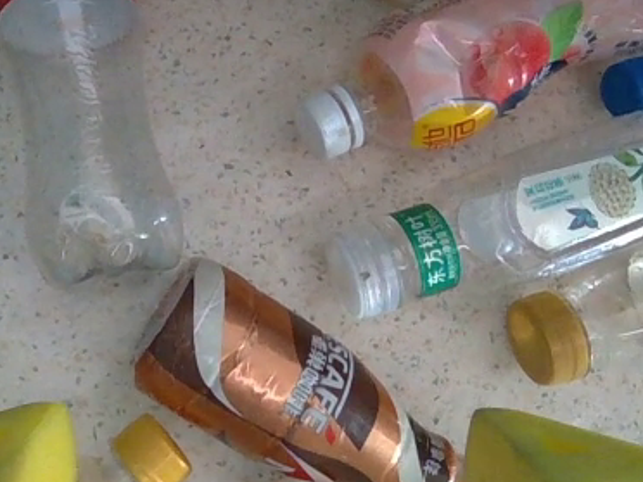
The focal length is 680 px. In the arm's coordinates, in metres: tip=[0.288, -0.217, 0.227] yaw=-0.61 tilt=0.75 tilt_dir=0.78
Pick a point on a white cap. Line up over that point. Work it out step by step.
White cap: at (331, 120)
Spot straight below the gripper: (198, 401)
Error right in the image ≈ 0.052 m
Error up in the image ≈ 0.113 m
Image right, in the arm's axes = (cos(yaw), sin(yaw)) = (cos(-0.61), sin(-0.61)) = (0.820, -0.573)
Image up, in the arm's axes = (-sin(yaw), cos(yaw)) = (0.573, 0.820)
Move = error right × image right + error up × image up = 0.052 × (0.820, -0.573) + 0.113 × (0.573, 0.820) = (0.107, 0.063) m
Target = tip + move = (0.288, -0.217) + (0.107, 0.063) = (0.395, -0.154) m
Length of the move = √(0.107² + 0.063²) = 0.124 m
Lined up before the move (within 0.02 m)? 0.124 ≥ 0.02, so no
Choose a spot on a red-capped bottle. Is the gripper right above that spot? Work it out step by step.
Red-capped bottle: at (104, 213)
Spot straight below the gripper: (198, 401)
Error right in the image ≈ -0.037 m
Error up in the image ≈ 0.067 m
Image right, in the arm's axes = (cos(yaw), sin(yaw)) = (cos(-0.61), sin(-0.61)) = (0.820, -0.573)
Image up, in the arm's axes = (-sin(yaw), cos(yaw)) = (0.573, 0.820)
Move = error right × image right + error up × image up = -0.037 × (0.820, -0.573) + 0.067 × (0.573, 0.820) = (0.008, 0.076) m
Target = tip + move = (0.288, -0.217) + (0.008, 0.076) = (0.296, -0.141) m
Length of the move = √(0.008² + 0.076²) = 0.076 m
Lined up (within 0.02 m)? 0.076 ≥ 0.02, so no
